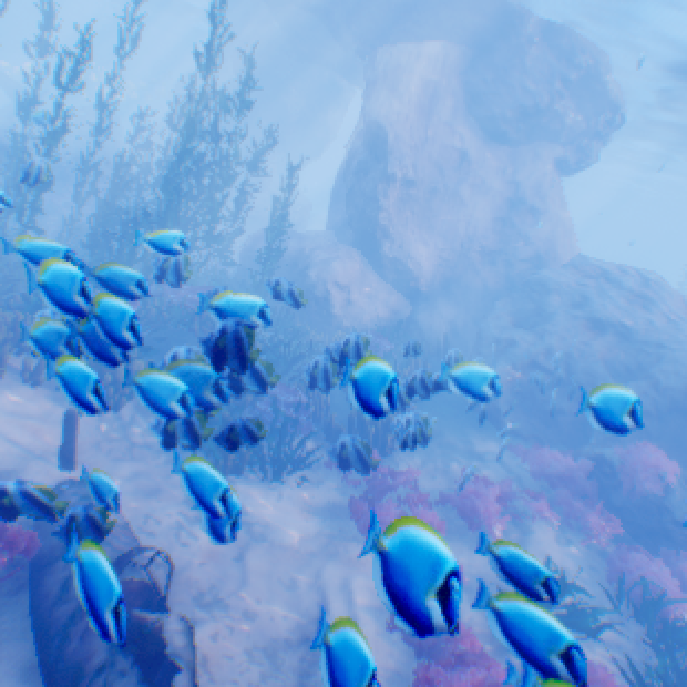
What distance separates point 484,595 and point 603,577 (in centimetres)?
1000

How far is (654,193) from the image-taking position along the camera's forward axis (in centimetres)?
6856

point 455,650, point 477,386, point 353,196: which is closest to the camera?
point 477,386

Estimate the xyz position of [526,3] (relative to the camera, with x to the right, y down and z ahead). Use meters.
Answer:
(6.15, -11.41, 22.26)

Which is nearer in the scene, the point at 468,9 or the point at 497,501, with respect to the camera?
the point at 497,501

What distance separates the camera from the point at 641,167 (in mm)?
52600

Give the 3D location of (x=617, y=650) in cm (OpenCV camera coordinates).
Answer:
(429, 468, 1157)

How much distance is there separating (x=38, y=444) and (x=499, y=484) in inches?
330

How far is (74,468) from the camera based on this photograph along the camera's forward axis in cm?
1125

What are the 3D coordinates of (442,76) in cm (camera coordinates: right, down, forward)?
(334, -900, 2268)

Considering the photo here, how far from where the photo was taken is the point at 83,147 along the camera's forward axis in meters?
39.8

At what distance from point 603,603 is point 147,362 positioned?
9.49 m

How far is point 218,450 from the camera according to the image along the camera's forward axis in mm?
13251

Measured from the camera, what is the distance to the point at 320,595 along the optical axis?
10563 mm

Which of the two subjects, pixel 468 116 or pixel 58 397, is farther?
pixel 468 116

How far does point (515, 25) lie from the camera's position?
2268 centimetres

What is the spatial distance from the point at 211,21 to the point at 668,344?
45.5ft

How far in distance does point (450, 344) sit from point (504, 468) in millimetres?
6442

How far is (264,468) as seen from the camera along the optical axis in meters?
12.9

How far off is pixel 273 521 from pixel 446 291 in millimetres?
12614

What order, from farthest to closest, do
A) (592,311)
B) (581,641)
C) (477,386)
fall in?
(592,311) → (581,641) → (477,386)

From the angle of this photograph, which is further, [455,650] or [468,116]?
[468,116]

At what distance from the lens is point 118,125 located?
41.7 meters
